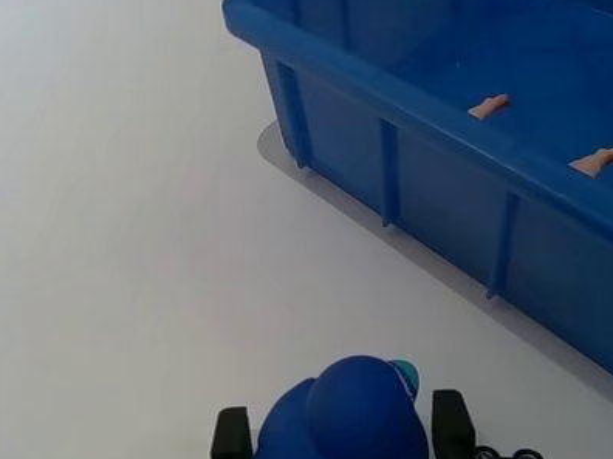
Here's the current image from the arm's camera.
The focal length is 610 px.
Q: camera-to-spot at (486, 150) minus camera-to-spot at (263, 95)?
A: approximately -136 mm
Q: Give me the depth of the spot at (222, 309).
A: approximately 211 mm
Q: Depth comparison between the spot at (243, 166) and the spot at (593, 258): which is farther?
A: the spot at (243, 166)
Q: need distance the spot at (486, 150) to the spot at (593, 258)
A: approximately 38 mm
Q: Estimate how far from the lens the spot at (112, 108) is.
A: approximately 287 mm
